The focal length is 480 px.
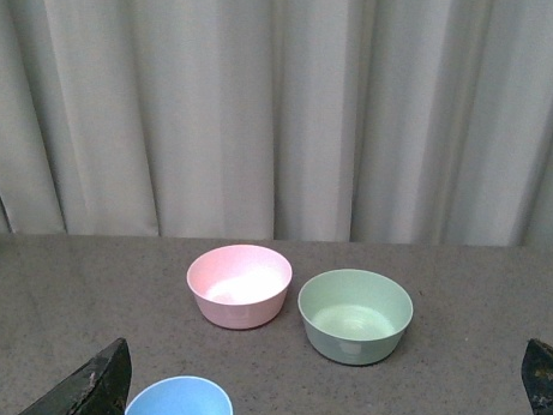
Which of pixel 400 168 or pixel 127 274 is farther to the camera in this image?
pixel 400 168

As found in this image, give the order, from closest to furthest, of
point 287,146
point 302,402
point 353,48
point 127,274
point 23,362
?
point 302,402
point 23,362
point 353,48
point 127,274
point 287,146

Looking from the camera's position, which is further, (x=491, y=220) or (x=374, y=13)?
(x=491, y=220)

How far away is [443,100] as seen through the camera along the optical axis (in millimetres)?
621

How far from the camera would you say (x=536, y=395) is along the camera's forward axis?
92mm

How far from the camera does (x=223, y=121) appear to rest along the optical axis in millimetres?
620

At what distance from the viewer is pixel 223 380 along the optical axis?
454 mm

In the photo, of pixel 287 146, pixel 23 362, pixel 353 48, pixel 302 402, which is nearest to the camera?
pixel 302 402

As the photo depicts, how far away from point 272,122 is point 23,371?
414 millimetres

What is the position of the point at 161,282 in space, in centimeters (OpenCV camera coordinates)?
(-14.6, 9.6, 60.3)

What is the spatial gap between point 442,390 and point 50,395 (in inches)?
17.23

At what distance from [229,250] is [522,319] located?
35.4 cm

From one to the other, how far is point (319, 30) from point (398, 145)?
19.1 centimetres

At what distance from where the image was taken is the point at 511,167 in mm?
653

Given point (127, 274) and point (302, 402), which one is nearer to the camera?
point (302, 402)

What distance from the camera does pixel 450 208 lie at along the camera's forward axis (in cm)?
72.4

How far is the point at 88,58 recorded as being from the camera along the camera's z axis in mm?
579

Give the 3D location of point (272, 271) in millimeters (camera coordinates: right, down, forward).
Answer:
(-4, 79, 581)

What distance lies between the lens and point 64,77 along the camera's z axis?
58.5 cm

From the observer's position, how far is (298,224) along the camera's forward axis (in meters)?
0.712

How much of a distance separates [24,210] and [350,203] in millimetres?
475

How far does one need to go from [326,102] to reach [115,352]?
1.828 ft

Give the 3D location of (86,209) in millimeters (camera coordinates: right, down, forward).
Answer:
(-274, 3, 692)
